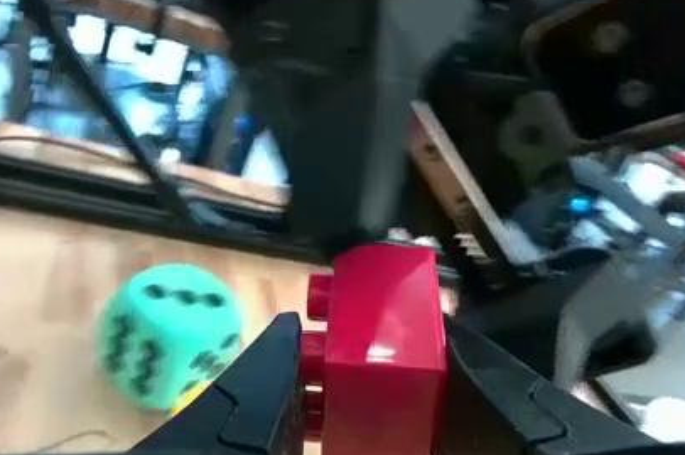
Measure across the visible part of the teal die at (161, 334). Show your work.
True size ≈ 10.9 cm
Endpoints: (108, 373), (228, 287)
Size in pixels = sqrt((228 - 108)^2 + (373 - 287)^2) = 148 px
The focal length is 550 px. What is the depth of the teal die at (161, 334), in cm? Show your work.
Depth = focal length * true size / size in pixels = 550 * 10.9 / 148 = 40.5 cm
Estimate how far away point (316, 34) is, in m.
0.128
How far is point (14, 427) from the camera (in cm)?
35.7
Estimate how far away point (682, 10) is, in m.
0.140
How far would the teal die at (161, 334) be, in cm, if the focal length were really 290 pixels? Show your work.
Depth = focal length * true size / size in pixels = 290 * 10.9 / 148 = 21.4 cm
